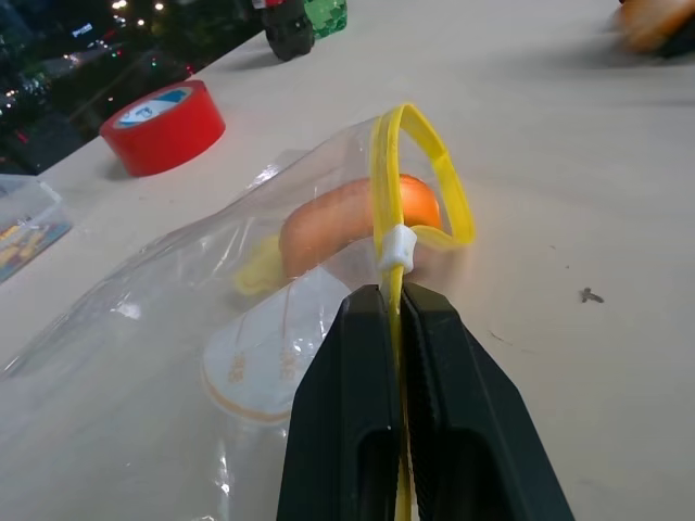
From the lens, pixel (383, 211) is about 10.4 centimetres away.
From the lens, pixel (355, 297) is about 8.3 centimetres away.
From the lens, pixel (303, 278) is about 18.6 centimetres away.
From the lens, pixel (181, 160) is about 38.6 centimetres away.
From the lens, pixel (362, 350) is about 6.9 centimetres away.
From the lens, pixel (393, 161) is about 11.5 centimetres away.
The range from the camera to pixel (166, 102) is 40.9 centimetres.
